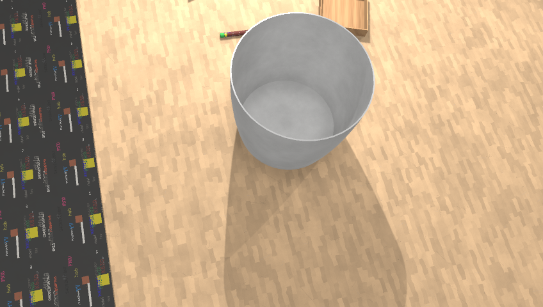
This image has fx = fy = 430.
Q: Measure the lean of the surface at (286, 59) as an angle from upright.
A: 7°
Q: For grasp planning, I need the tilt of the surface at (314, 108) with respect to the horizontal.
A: 0°
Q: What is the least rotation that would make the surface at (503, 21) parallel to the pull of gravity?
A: 90°
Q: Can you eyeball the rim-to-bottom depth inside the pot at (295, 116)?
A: 187mm
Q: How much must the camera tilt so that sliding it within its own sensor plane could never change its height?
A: 21°
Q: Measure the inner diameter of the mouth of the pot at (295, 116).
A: 216mm
